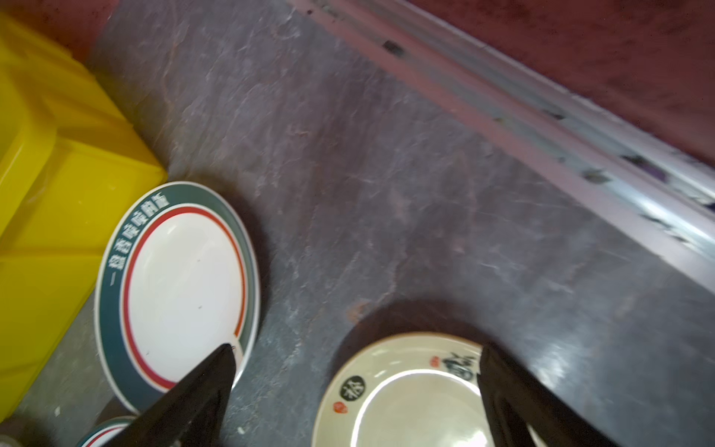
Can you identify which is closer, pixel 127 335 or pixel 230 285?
pixel 230 285

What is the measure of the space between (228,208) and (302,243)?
0.062 m

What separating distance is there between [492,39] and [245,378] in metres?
0.303

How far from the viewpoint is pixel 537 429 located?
0.065 metres

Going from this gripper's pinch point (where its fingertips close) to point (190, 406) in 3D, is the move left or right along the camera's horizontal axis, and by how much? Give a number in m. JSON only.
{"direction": "left", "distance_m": 0.046}

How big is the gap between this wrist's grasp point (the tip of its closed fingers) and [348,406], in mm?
89

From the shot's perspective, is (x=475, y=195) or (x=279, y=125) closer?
(x=475, y=195)

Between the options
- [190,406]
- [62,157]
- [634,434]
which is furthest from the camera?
[62,157]

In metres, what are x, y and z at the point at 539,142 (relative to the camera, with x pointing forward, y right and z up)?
(0.157, 0.117, 0.045)

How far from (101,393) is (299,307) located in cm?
22.9

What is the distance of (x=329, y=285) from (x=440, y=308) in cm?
7.7

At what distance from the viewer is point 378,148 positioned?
186 mm

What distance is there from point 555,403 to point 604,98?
177mm

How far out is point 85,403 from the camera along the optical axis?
0.246 meters

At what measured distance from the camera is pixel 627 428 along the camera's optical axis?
12.7 centimetres

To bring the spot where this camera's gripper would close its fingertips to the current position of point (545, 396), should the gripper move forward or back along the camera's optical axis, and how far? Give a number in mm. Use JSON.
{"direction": "back", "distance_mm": 20}

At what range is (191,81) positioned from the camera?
0.828 feet

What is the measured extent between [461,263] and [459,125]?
8.7 centimetres

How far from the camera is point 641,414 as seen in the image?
4.98 inches

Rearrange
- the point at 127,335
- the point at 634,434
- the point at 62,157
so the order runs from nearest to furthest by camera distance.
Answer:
the point at 634,434 → the point at 62,157 → the point at 127,335

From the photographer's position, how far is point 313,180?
0.198m

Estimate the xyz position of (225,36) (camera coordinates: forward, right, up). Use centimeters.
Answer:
(24.5, -12.5, 16.7)

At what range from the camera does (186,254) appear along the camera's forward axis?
0.220m

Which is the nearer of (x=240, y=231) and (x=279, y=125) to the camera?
(x=240, y=231)

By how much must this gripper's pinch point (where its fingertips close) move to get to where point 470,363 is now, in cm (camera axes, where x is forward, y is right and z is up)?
(4.7, 6.6, -2.6)

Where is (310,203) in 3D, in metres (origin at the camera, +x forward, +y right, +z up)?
(0.196, -0.034, 0.011)

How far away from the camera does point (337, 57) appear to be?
0.207 meters
